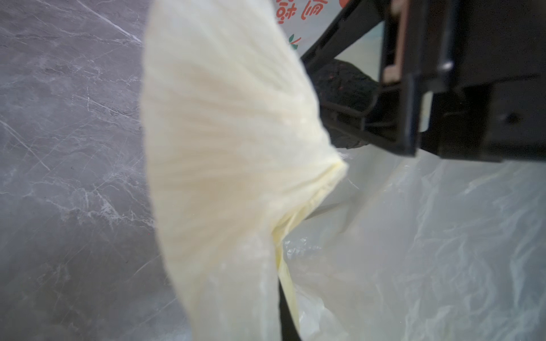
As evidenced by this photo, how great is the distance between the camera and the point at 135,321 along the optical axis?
0.665 ft

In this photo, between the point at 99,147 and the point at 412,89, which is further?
the point at 99,147

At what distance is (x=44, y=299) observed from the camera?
0.200m

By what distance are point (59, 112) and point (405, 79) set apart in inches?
15.60

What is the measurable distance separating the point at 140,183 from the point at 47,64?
0.241 meters

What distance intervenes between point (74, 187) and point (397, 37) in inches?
13.41

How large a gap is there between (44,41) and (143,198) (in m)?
0.305

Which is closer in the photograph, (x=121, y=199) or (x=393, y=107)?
(x=393, y=107)

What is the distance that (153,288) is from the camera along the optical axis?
0.702ft

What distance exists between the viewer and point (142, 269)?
0.717 feet

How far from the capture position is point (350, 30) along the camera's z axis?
9.3 centimetres

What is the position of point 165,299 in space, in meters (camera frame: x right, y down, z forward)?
(-0.112, 0.137, 0.212)

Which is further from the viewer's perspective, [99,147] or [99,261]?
[99,147]

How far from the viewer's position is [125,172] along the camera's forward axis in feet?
0.826

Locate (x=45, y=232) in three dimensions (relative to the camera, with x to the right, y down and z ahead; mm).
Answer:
(-254, 70, 220)

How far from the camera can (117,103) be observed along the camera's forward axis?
0.926 feet

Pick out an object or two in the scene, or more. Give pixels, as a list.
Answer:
- dark avocado (343, 85)

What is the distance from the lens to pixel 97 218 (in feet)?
0.755
